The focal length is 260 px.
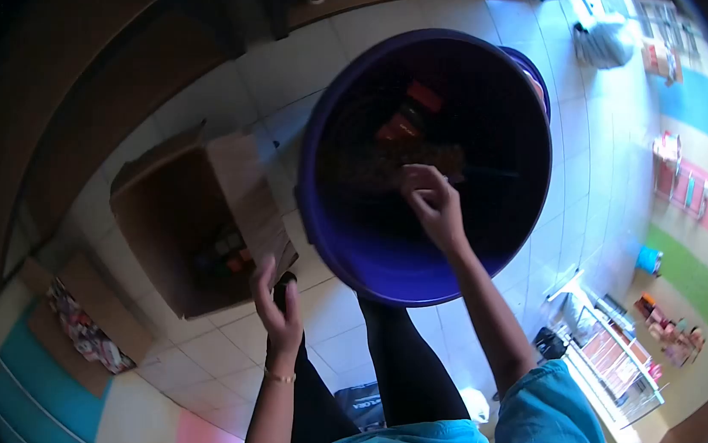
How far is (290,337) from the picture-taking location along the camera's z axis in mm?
325

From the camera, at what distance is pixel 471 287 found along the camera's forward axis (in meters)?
0.311

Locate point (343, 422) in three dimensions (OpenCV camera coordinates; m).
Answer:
(-0.023, 0.457, 0.472)

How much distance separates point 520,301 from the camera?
1343mm

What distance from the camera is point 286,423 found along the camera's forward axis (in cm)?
28.7

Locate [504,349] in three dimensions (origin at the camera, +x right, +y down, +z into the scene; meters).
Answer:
(0.195, 0.161, 0.269)

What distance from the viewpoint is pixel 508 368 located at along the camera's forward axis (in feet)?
0.847

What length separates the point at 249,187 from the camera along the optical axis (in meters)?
0.496

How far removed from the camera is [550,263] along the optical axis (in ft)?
4.138

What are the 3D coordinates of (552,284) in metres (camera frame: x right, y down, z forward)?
(1.355, 0.397, 1.382)

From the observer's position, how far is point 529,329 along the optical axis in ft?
5.059

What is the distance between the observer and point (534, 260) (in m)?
1.177
